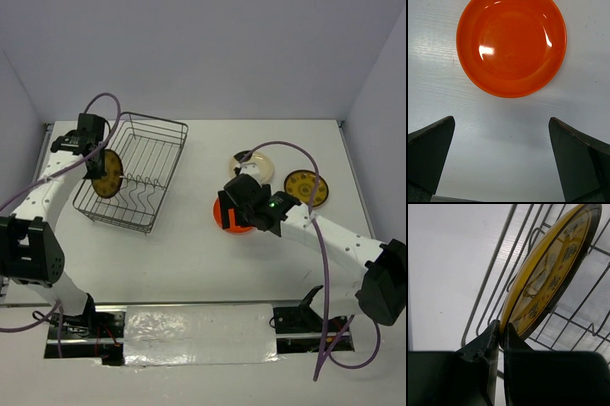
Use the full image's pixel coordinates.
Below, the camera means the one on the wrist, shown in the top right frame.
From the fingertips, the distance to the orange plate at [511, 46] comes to 138 mm.
